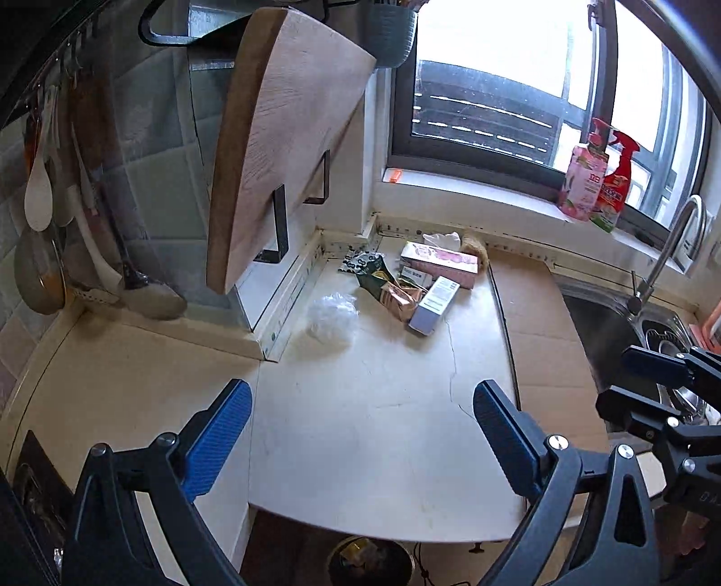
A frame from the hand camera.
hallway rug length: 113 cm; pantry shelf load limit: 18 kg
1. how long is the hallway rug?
113 cm
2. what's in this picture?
A kitchen corner with a pale countertop holding a few small boxes and wrappers, a sink by the window on the right, and dark gripper parts in the foreground.
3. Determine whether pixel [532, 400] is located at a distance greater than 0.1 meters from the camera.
Yes.
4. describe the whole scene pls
It's a kitchen counter under a dark-framed window, with small cartons, wrappers and a clear crumpled bag gathered toward the back. Utensils hang on the tiled wall at left, a thick wooden board sits in a raised rack, and two spray bottles stand on the windowsill. A flat piece of cardboard lies beside the metal sink on the right, and black robot gripper parts show at the bottom.
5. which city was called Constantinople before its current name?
Istanbul
